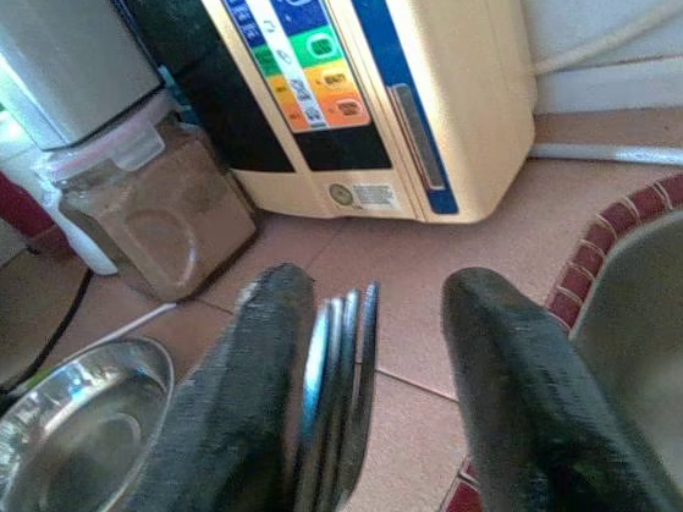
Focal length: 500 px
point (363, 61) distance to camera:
25.5 centimeters
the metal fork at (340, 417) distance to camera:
9.5 centimeters
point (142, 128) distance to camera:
34.5 centimeters
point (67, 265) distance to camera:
57.1 centimeters
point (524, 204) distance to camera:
33.0 centimeters
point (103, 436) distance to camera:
32.1 centimeters
